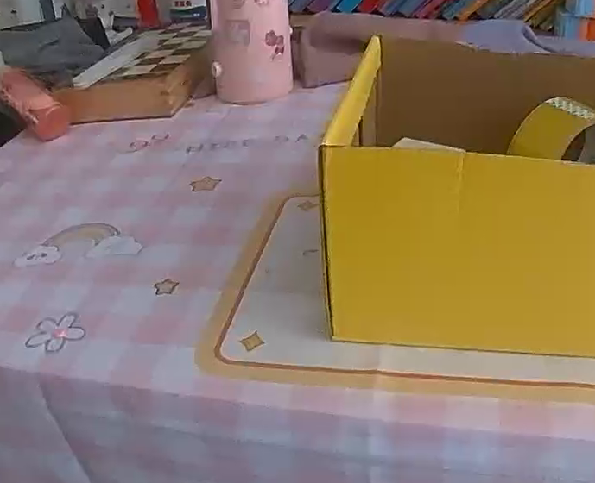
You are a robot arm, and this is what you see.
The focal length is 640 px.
The depth of the spot at [427, 123] is 48.8 centimeters.
Between the open yellow cardboard box near [547, 250] and the spot at [231, 257], the one more in the foreground is the open yellow cardboard box near [547, 250].
The camera is separated from the yellow tape roll near [570, 131] by 39.8 centimeters.
Between the spot at [512, 381] and the spot at [451, 46], the one more in the foreground is the spot at [512, 381].
From the viewpoint of this photo, the spot at [511, 185] is 27.9 centimeters away.
Checking the spot at [447, 314] against the spot at [66, 292], the farther from the camera turns out to be the spot at [66, 292].
